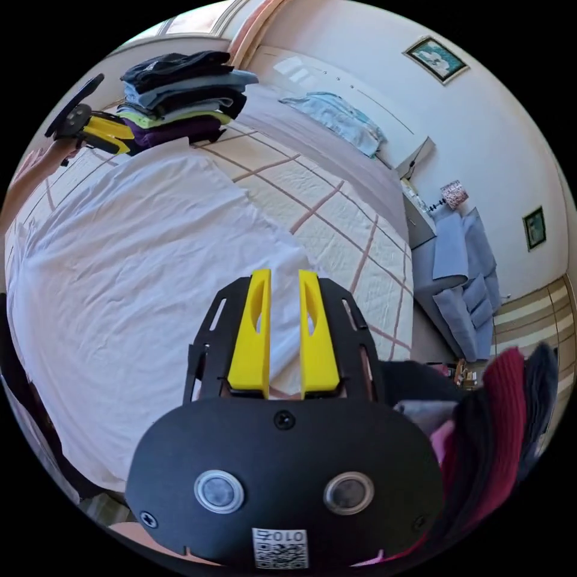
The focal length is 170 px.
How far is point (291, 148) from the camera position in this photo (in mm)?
486

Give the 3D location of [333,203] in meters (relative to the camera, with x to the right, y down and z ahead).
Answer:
(0.131, -0.265, 0.449)

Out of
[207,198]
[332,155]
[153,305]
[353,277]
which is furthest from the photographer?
[332,155]

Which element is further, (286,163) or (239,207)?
(286,163)

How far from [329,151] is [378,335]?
0.806 meters

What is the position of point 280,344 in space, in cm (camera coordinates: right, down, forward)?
(-1.5, 8.2, 26.2)

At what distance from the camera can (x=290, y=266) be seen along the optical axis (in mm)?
314

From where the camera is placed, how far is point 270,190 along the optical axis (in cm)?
36.2

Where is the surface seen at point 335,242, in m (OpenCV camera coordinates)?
(0.111, -0.122, 0.387)

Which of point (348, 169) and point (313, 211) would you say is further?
point (348, 169)

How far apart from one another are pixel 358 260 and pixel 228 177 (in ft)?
1.233

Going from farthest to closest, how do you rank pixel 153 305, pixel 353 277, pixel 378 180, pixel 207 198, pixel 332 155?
pixel 378 180
pixel 332 155
pixel 353 277
pixel 207 198
pixel 153 305

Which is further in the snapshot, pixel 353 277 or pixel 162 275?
pixel 353 277

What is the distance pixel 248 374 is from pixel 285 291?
235 mm

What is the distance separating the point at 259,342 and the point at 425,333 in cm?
217.5

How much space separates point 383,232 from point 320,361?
608mm

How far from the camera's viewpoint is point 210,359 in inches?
2.58

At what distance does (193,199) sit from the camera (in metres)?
0.273

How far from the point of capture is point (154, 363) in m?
0.172

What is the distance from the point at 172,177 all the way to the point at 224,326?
1.299 feet

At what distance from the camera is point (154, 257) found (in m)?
0.215

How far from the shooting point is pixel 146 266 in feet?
0.675

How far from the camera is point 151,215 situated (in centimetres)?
22.7
